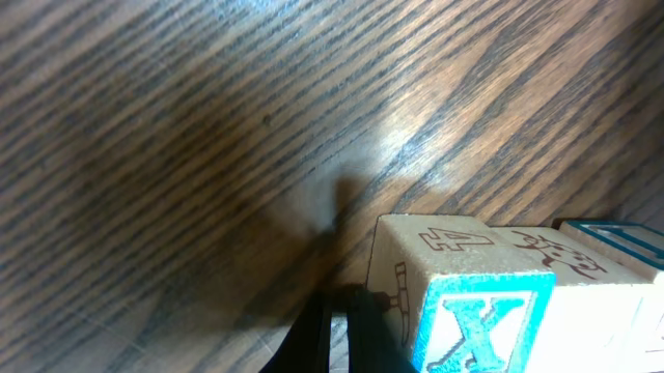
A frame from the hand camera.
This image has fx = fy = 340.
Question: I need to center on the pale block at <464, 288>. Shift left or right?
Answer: Right.

